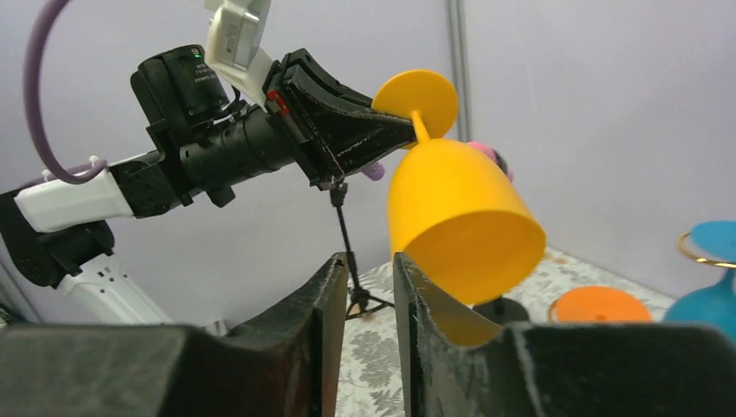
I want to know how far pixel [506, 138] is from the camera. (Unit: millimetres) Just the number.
906
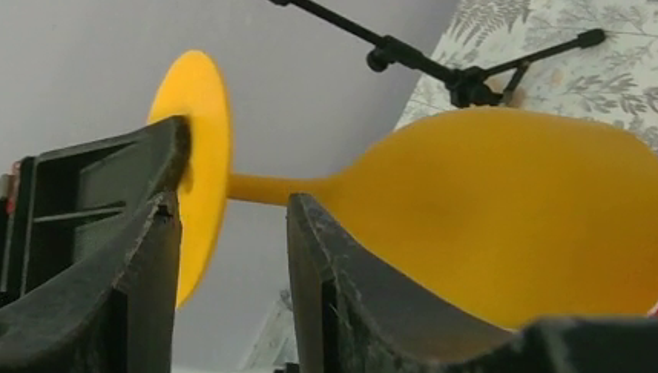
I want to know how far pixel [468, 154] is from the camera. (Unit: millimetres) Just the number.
231
